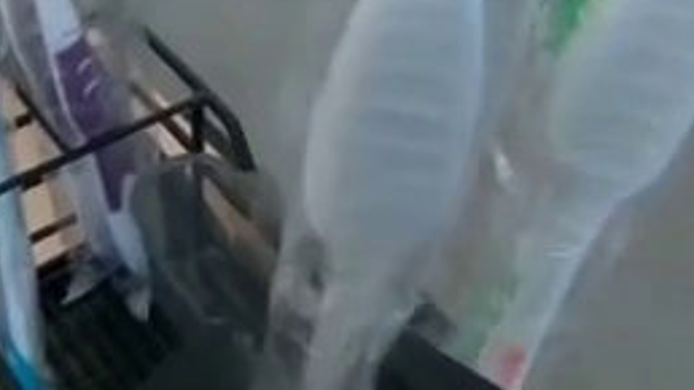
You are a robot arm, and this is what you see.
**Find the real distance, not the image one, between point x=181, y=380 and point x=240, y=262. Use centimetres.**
Around 11.0 cm, point to point.

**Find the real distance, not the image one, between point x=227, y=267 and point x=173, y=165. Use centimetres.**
Around 2.6 cm, point to point.

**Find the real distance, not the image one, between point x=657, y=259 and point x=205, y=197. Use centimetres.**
Around 137.8 cm, point to point.

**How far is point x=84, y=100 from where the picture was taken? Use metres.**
Depth: 0.175 m.

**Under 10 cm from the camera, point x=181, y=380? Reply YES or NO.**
YES

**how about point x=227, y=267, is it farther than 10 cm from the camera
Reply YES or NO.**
YES

